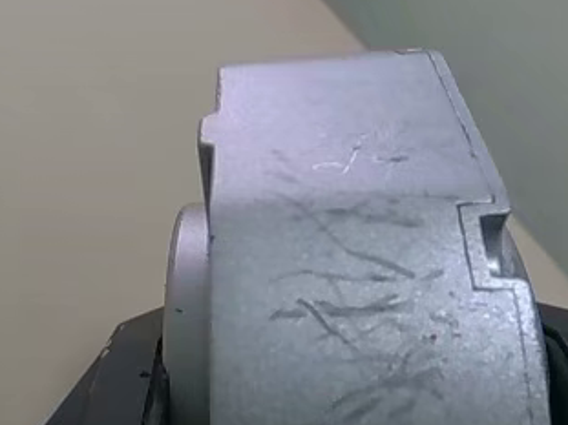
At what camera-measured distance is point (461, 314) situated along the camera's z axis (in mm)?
73

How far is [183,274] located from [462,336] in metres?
0.033

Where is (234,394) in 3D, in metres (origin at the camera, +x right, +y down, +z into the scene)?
(-0.005, 0.017, 0.068)

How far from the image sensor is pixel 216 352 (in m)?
0.070

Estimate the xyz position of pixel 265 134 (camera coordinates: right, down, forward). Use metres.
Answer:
(-0.002, -0.010, 0.089)

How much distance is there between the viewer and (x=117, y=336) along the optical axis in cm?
8.5

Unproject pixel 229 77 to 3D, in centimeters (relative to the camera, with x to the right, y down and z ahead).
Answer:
(-0.8, -1.8, 9.9)

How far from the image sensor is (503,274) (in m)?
0.076

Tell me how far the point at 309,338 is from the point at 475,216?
23 mm

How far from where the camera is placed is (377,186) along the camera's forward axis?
82 millimetres

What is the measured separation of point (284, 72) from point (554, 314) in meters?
0.047

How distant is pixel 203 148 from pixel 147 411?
33 mm

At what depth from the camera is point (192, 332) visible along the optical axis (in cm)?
7.9

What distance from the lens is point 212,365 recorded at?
0.069 meters

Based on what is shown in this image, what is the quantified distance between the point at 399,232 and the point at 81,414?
1.50 inches

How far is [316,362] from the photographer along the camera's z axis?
0.230ft

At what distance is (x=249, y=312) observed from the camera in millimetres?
72

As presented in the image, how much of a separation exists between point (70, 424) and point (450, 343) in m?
0.039
